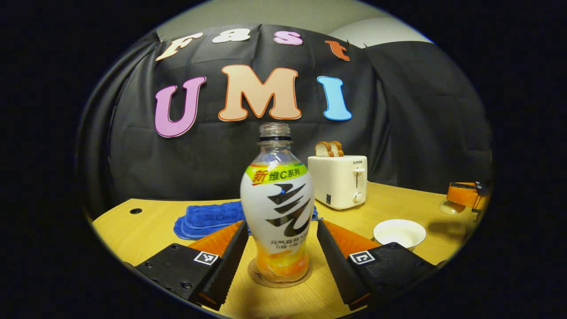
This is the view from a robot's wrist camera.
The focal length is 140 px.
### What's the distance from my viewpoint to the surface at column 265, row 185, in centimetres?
The camera is 10.0 centimetres from the surface at column 265, row 185.

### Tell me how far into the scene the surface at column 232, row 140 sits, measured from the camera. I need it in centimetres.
Its depth is about 58.9 centimetres.

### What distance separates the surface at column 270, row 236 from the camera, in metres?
Close to 0.105 metres.

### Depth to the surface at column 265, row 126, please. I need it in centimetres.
Maybe 11.5 centimetres.

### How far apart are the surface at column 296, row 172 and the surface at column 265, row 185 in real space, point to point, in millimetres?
26 millimetres or so.

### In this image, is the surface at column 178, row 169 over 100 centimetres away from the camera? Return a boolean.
False

